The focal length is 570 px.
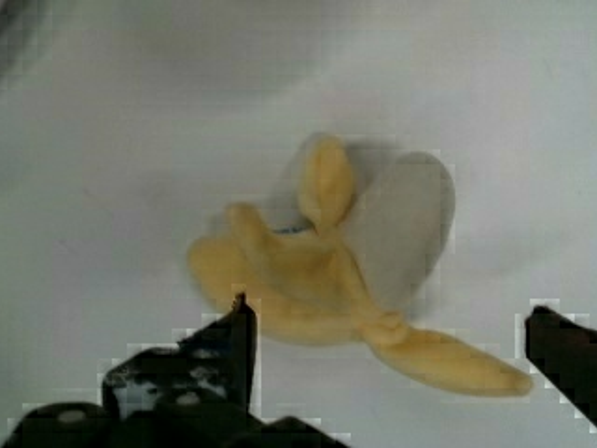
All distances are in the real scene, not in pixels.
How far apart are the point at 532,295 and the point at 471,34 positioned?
10.7 cm

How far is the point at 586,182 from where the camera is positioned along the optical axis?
235 mm

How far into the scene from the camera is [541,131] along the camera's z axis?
9.23 inches

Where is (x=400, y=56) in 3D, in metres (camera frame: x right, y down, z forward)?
(0.041, -0.067, 0.232)

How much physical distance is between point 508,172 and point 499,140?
0.043ft

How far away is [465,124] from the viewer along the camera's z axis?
23.3 cm

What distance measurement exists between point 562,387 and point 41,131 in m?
0.207

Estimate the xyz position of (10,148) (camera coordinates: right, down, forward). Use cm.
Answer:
(-11.8, -3.1, 23.2)

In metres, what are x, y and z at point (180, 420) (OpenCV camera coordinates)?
(-0.020, 0.033, 0.095)

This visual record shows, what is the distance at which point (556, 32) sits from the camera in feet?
0.770

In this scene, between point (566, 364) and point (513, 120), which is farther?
point (513, 120)

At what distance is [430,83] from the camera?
0.232 meters

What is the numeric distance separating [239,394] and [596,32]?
21.0 cm

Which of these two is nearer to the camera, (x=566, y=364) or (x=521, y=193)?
(x=566, y=364)

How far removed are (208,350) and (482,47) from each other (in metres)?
0.173

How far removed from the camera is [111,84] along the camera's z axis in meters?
0.231

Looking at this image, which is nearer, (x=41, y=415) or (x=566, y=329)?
(x=41, y=415)

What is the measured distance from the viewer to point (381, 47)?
232 millimetres

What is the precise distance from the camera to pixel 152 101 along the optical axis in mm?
232

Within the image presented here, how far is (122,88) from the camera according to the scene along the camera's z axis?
232 mm

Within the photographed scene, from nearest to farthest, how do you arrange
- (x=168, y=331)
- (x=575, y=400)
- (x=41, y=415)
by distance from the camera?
(x=41, y=415)
(x=575, y=400)
(x=168, y=331)

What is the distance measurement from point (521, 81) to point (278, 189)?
0.106 metres

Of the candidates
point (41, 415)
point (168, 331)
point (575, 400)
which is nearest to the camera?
point (41, 415)
